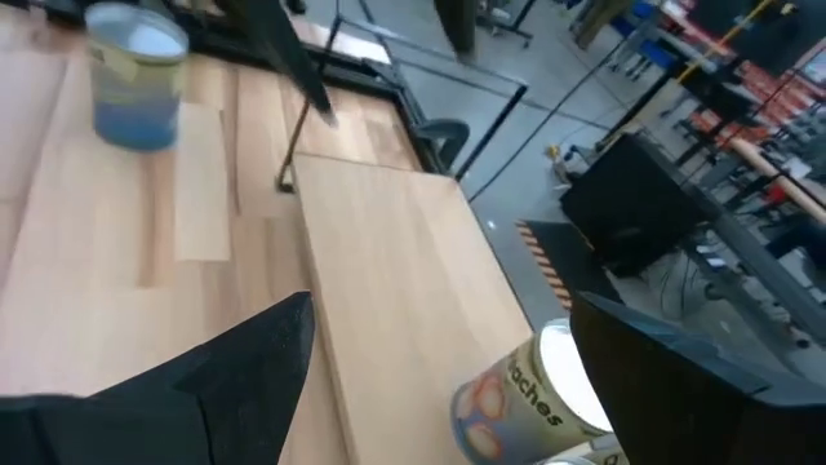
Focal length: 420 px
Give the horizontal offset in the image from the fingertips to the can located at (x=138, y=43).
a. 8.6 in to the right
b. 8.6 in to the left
b
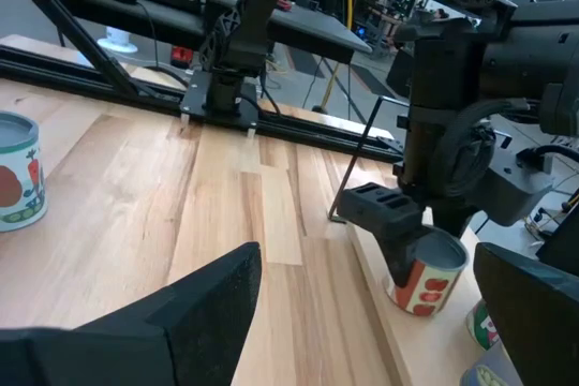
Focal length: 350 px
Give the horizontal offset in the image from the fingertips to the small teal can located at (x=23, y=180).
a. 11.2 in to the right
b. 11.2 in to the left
b
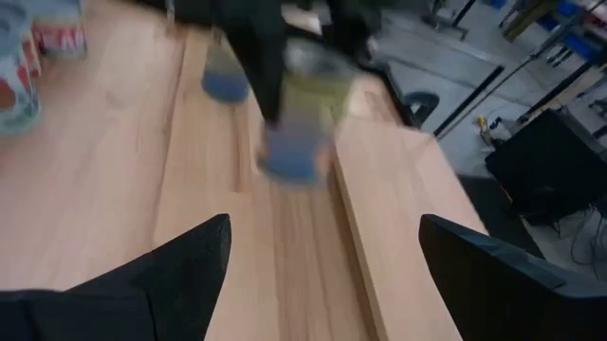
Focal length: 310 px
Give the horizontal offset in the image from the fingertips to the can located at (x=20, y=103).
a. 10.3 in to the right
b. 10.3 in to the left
b
